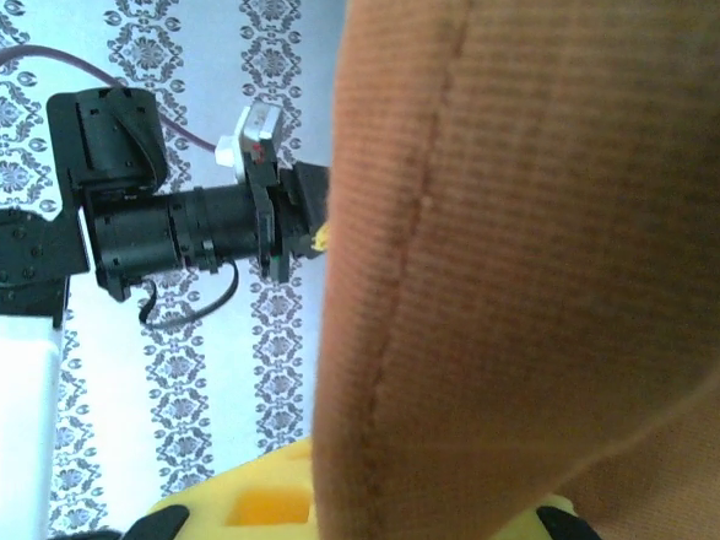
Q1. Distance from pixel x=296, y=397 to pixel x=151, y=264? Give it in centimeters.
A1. about 40.5 cm

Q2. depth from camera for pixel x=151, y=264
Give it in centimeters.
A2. about 33.5 cm

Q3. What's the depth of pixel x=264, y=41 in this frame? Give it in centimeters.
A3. about 53.6 cm

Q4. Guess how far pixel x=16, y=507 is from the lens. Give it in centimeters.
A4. about 29.8 cm

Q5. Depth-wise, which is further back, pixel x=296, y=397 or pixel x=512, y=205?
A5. pixel x=296, y=397

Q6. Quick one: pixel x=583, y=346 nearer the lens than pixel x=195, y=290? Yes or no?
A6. yes

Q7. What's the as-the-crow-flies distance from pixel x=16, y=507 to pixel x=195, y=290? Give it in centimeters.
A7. about 30.7 cm

